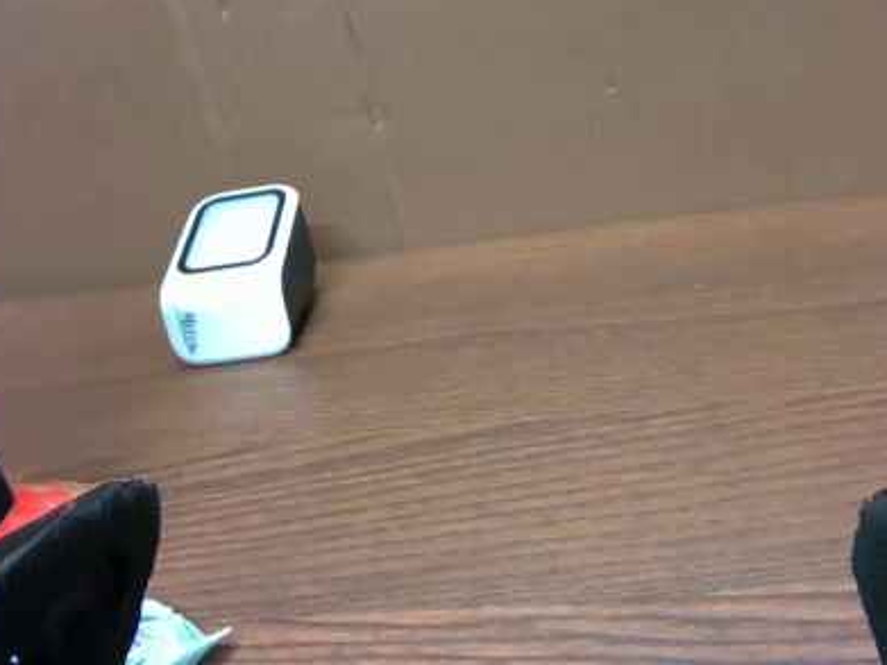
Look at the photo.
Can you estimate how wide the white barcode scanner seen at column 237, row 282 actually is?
roughly 10.9 centimetres
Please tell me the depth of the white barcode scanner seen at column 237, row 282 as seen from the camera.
It's 50.6 centimetres away.
